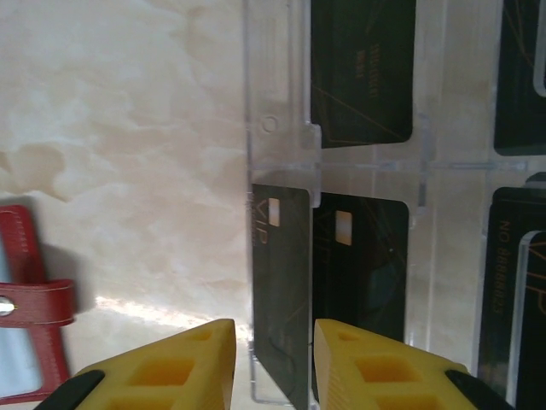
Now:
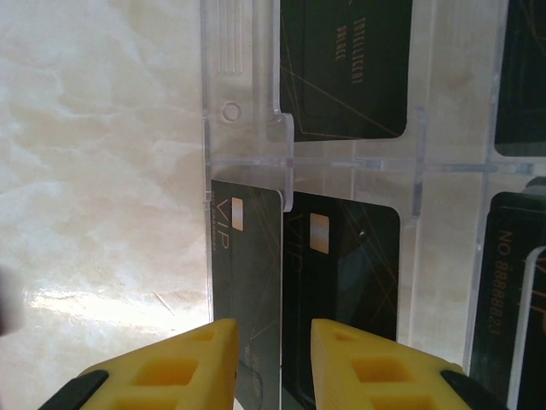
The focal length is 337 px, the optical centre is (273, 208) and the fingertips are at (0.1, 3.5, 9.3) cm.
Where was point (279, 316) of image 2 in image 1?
[309, 303]
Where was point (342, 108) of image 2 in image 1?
[361, 118]
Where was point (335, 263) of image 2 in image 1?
[357, 254]
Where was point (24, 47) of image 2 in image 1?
[100, 73]
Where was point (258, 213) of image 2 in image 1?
[291, 211]
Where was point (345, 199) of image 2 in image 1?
[367, 197]
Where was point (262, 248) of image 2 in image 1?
[295, 243]
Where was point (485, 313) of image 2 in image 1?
[490, 296]
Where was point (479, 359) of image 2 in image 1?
[486, 336]
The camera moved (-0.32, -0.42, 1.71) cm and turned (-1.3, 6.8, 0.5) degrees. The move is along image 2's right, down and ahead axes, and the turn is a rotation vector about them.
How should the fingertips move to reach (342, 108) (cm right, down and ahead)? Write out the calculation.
In image 1: (361, 118)
Lens distortion: small
With the camera's turn undone = (361, 118) rotated by (1.3, -6.8, -0.5) degrees = (319, 111)
Disparity in x = 319 - 342 = -23 px
Pixels from centre = 319 - 273 = 46 px
Depth = (focal length * move right - pixels from centre * move ahead) / disparity = (337 * (-0.32) - 46 * 1.71) / (-23) = (-107.84 - 78.66) / (-23) = -186.5 / (-23) = 8.1 cm
Right of the camera = (x - centre x) * depth / focal length = (342 - 273) * 8.1 / 337 = 1.7 cm
Down from the camera = (y - centre y) * depth / focal length = (108 - 208) * 8.1 / 337 = -2.4 cm
Offset = (right, down, depth) - fingertips = (1.7, -2.4, 8.1) - (0.1, 3.5, 9.3) = (1.6, -5.9, -1.2) cm
Between the fingers? no
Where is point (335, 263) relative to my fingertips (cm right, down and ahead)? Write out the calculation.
In image 1: (357, 254)
Lens distortion: small
With the camera's turn undone = (357, 254) rotated by (1.3, -6.8, -0.5) degrees = (316, 245)
Disparity in x = 316 - 335 = -19 px
Pixels from centre = 316 - 273 = 43 px
Depth = (focal length * move right - pixels from centre * move ahead) / disparity = (337 * (-0.32) - 43 * 1.71) / (-19) = (-107.84 - 73.53) / (-19) = -181.37 / (-19) = 9.5 cm
Right of the camera = (x - centre x) * depth / focal length = (335 - 273) * 9.5 / 337 = 1.7 cm
Down from the camera = (y - centre y) * depth / focal length = (263 - 208) * 9.5 / 337 = 1.6 cm
Offset = (right, down, depth) - fingertips = (1.7, 1.6, 9.5) - (0.1, 3.5, 9.3) = (1.6, -1.9, 0.2) cm
Between the fingers? maybe
